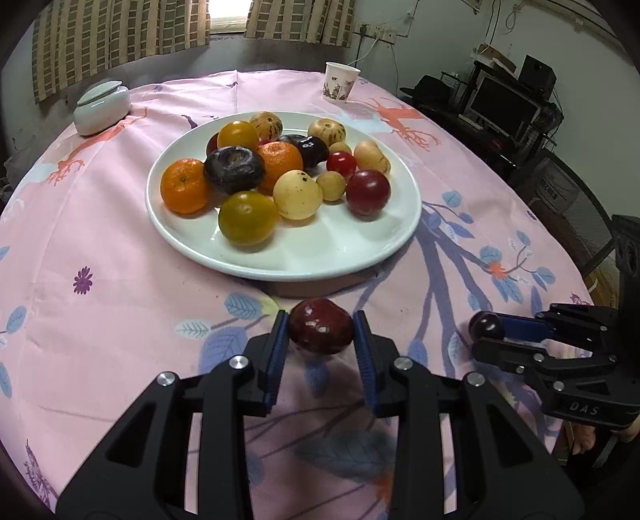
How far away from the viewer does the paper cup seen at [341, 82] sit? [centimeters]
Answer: About 40.0 cm.
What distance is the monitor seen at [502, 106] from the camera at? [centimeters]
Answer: About 92.6 cm.
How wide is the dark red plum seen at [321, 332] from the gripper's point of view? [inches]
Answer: About 1.2 in.
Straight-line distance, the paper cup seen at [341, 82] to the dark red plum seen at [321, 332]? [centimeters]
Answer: About 47.8 cm.
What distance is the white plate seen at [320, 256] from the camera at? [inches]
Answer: About 7.1 in.
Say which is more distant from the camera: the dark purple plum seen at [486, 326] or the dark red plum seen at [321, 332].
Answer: The dark purple plum.
